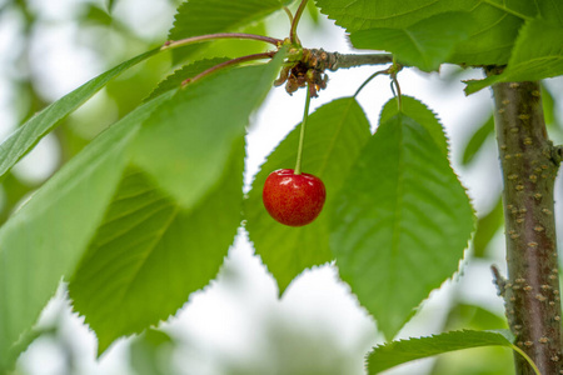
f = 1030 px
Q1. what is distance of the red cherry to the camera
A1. 33.6 cm

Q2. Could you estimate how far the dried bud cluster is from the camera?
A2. 34.9 cm

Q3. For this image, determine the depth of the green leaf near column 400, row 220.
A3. 31.2 cm

